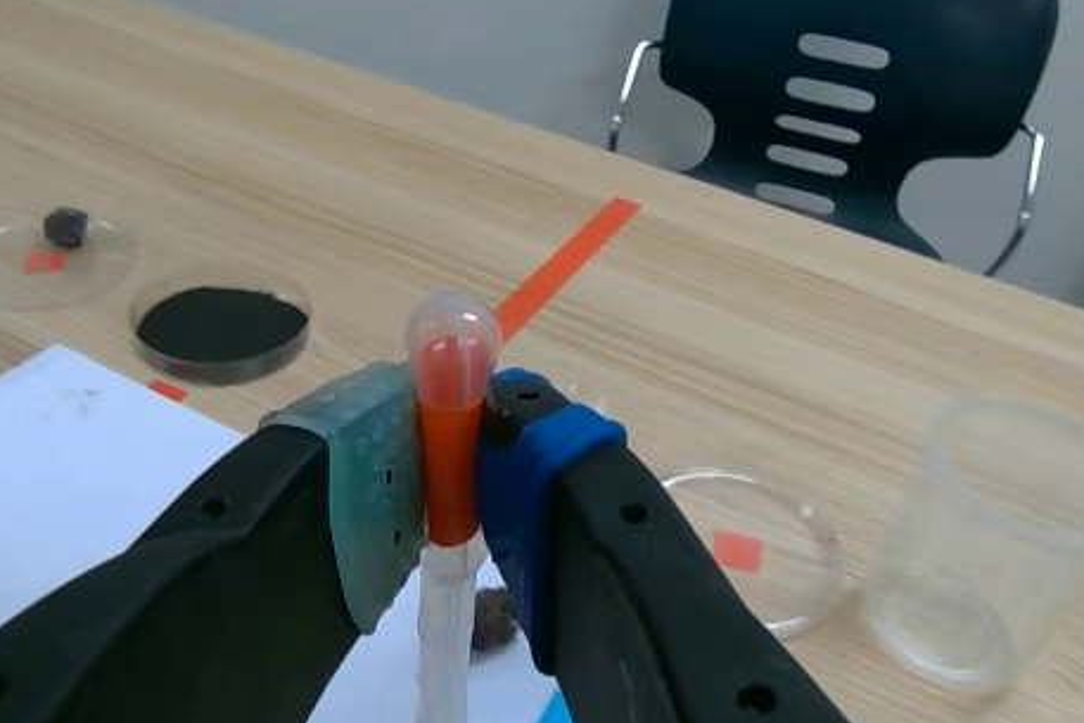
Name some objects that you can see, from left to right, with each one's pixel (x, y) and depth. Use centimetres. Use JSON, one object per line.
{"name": "black rock", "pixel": [65, 226], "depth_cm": 51.2}
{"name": "petri dish with black powder", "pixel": [205, 325], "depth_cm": 47.6}
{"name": "black rock", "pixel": [494, 619], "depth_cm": 34.5}
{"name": "clear petri dish", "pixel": [779, 551], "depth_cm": 41.2}

